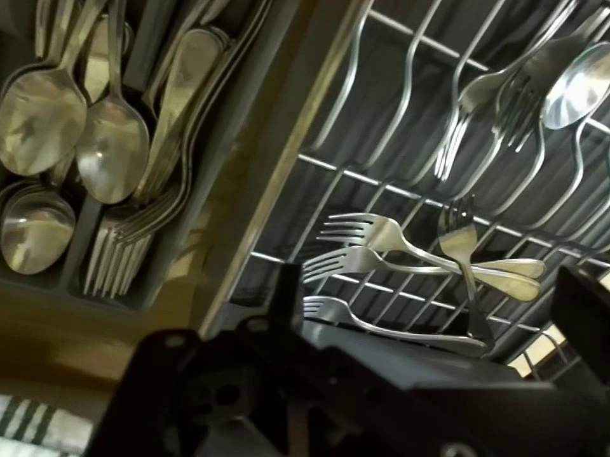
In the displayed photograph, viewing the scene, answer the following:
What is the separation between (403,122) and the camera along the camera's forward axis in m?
0.27

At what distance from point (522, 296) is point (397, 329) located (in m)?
0.10

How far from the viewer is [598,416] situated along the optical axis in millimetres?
74

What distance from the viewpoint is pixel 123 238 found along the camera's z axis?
33.7 cm

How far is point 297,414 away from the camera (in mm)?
96

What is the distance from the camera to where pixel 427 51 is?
0.804 ft

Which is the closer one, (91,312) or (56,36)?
(56,36)

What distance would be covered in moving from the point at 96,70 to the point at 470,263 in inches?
10.68

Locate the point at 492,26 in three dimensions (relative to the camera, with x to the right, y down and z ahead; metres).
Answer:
(0.100, -0.108, 0.243)

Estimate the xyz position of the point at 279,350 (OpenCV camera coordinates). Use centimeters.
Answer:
(-0.5, 2.7, 10.5)

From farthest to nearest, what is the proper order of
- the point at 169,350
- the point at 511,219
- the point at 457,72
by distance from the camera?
the point at 511,219 → the point at 457,72 → the point at 169,350

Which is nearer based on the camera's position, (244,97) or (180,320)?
(244,97)

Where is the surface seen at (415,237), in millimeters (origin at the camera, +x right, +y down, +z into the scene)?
(77, 6, 322)

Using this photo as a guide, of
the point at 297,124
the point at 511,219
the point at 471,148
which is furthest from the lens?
the point at 511,219

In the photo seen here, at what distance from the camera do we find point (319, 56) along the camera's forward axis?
187mm

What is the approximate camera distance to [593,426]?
0.07m

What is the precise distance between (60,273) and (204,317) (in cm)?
14.6

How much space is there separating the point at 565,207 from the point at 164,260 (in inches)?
11.25

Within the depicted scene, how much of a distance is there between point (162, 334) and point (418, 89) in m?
0.21

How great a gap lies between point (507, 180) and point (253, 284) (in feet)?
0.64

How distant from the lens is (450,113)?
0.24 metres

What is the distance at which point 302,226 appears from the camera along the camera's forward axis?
12.44 inches
